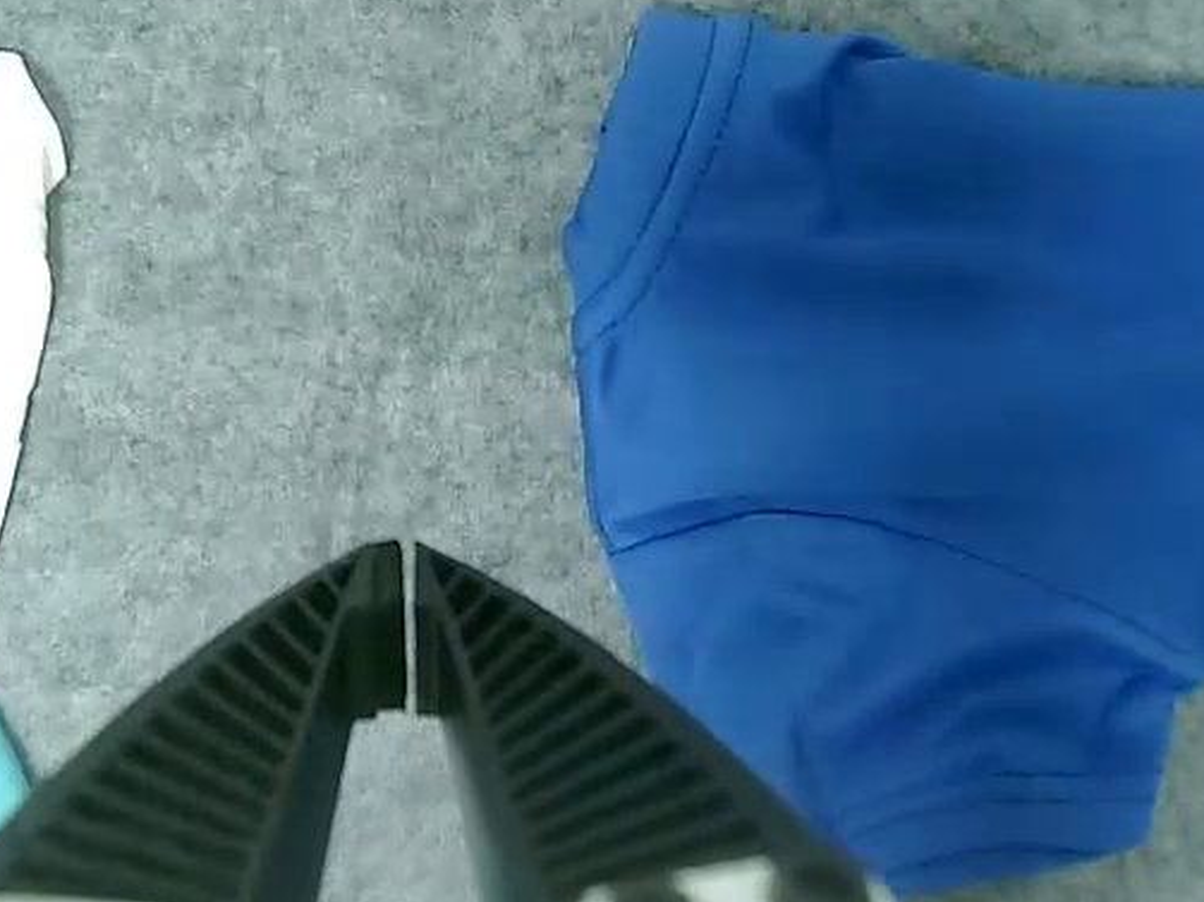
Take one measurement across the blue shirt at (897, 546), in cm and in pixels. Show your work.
True span: about 19.7 cm
Edge pixels: (897, 46), (897, 888)
Apparent span = 888 - 46 = 842 px
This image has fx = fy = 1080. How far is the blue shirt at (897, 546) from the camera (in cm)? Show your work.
Depth = focal length * true span / apparent span = 1080 * 19.7 / 842 = 25.3 cm
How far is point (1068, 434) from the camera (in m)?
0.246
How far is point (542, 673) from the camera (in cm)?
10.5
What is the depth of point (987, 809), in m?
0.249
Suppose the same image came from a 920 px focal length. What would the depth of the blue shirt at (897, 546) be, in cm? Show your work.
Depth = focal length * true span / apparent span = 920 * 19.7 / 842 = 21.5 cm
